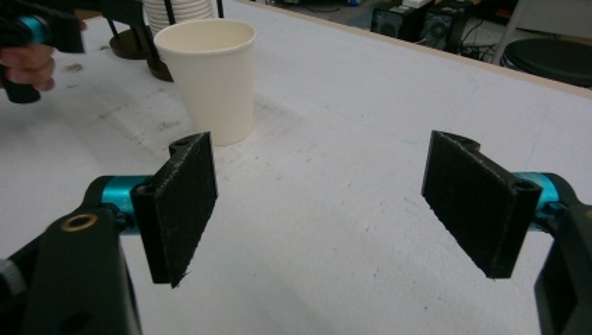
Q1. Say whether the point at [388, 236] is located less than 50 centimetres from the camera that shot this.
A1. yes

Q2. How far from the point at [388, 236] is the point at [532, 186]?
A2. about 14.1 centimetres

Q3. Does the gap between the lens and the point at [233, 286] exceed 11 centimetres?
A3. yes

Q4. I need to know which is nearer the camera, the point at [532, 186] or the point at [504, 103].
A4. the point at [532, 186]

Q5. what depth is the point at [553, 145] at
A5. about 27.3 centimetres

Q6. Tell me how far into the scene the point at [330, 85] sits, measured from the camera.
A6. about 35.5 centimetres

